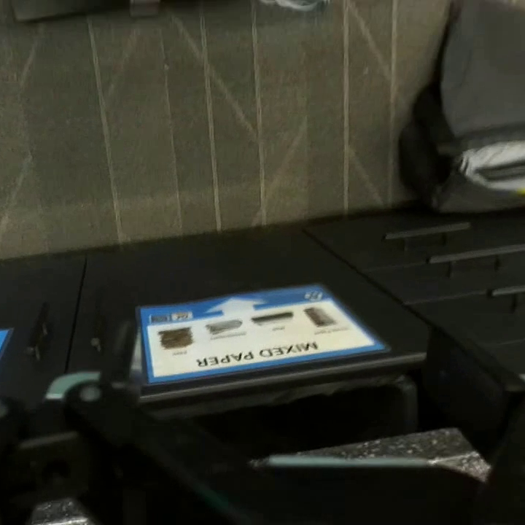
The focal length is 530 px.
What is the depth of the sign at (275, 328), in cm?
70.0
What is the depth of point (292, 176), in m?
1.210
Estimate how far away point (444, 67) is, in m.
1.142
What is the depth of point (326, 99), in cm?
117.1
